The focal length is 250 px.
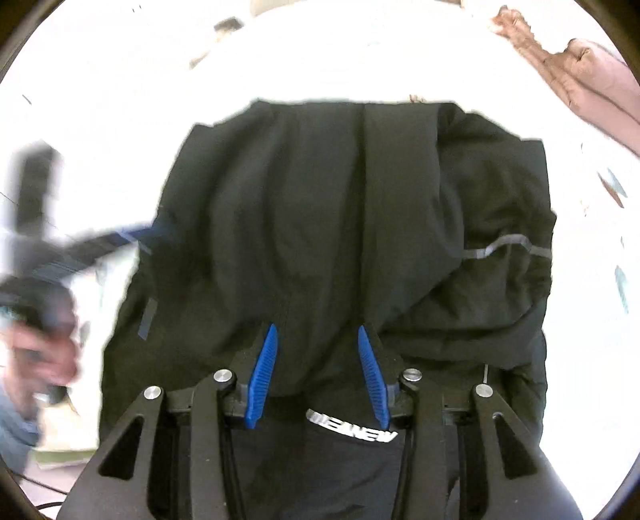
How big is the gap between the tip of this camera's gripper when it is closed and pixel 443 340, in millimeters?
111

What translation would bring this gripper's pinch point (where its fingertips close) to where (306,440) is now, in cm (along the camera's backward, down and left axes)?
(-3.5, 10.4, 1.0)

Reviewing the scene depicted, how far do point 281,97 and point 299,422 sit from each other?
0.502 metres

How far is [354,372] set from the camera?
0.581 ft

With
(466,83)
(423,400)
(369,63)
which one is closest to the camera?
(423,400)

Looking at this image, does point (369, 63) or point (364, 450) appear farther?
point (369, 63)

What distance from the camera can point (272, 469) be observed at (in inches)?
6.27

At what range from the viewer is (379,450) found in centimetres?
14.3

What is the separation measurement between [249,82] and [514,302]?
641 millimetres

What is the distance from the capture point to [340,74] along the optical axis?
0.375 meters

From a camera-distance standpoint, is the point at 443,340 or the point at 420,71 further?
the point at 420,71

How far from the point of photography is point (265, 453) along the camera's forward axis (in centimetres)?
16.7

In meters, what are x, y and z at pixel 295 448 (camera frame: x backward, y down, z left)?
(-0.163, 0.151, 0.018)

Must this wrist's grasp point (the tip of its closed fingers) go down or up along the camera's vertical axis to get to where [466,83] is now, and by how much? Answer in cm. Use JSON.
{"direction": "up", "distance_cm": 38.8}

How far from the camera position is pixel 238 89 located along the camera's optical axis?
44.3 cm

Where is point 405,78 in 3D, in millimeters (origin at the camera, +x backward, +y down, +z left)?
(-334, -350, -163)

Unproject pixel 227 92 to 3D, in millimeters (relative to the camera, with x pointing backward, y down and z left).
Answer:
(-453, -422, 219)

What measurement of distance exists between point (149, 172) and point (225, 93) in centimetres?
25.9

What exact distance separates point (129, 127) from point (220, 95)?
0.453 m

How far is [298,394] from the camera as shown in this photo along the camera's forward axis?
0.597ft

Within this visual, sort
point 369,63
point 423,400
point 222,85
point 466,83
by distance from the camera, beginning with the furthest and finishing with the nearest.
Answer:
point 222,85 > point 369,63 > point 466,83 > point 423,400

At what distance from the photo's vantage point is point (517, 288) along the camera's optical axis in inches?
6.48

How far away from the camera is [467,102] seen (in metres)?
0.287

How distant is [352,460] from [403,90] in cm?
50.1

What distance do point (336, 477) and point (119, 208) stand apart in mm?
616

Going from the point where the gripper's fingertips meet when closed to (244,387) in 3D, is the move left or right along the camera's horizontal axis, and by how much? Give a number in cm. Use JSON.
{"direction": "left", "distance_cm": 2.6}
